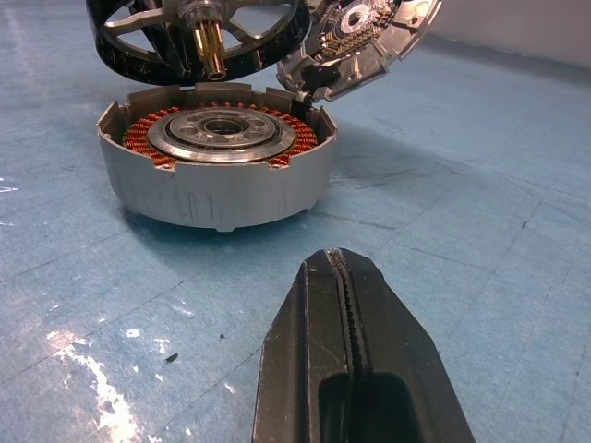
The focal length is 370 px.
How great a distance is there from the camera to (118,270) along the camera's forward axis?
0.124 meters

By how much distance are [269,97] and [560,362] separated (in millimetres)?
164

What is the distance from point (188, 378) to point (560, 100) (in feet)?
1.311

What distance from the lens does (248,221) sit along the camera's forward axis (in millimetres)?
130

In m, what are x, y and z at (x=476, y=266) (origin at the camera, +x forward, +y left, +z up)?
(0.142, -0.073, -0.018)

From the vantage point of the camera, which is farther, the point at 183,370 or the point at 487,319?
the point at 487,319

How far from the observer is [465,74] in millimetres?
386

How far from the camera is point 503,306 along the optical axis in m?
0.126

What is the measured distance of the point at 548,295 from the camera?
13.2 centimetres

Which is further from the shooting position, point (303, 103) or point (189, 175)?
point (303, 103)

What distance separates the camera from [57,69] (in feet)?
0.971

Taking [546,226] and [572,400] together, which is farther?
[546,226]

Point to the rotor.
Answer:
(147, 41)

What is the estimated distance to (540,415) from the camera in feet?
0.312

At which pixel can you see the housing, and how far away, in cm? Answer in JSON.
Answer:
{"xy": [217, 184], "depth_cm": 11.9}

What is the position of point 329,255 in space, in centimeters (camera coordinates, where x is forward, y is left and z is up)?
(9.4, -1.0, -0.9)

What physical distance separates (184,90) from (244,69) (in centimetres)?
3.2

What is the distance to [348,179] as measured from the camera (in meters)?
0.188

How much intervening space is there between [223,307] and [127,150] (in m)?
0.060
